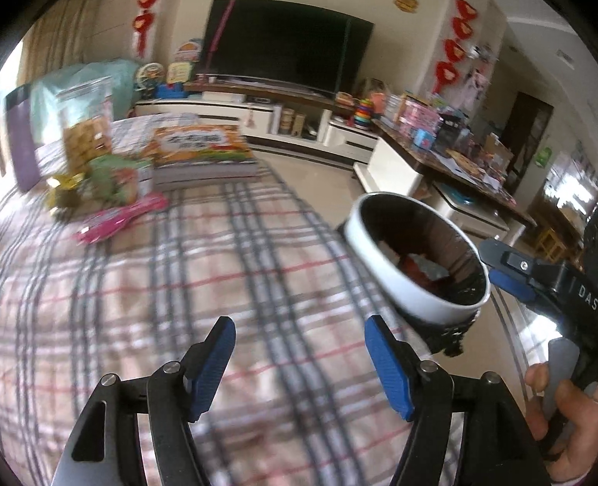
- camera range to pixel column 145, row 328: 13.5 centimeters
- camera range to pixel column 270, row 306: 17.7 centimeters
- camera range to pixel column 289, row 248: 21.5 centimeters
